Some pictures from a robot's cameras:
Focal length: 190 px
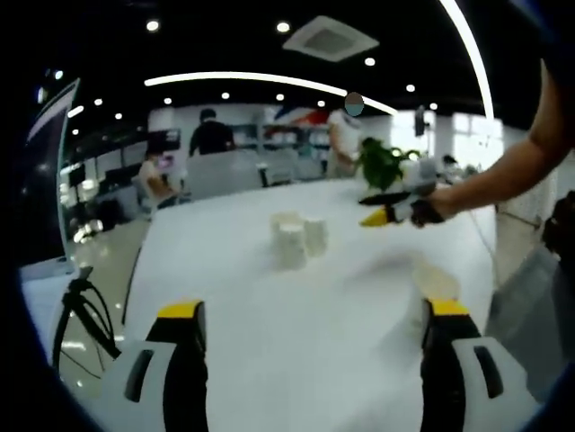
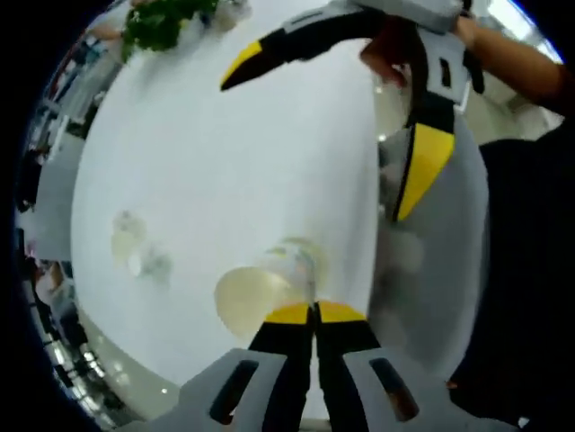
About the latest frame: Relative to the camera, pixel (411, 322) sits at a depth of 24 centimeters.
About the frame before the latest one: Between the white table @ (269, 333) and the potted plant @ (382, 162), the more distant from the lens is the potted plant.
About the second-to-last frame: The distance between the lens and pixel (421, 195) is 33 centimeters.
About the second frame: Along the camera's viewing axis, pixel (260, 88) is 32 centimeters out.
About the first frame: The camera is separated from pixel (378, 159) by 80 centimeters.
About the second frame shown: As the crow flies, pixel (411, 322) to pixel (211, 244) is 36 centimeters.
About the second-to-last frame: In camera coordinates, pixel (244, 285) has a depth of 34 centimeters.
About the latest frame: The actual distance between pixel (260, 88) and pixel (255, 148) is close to 15 centimeters.
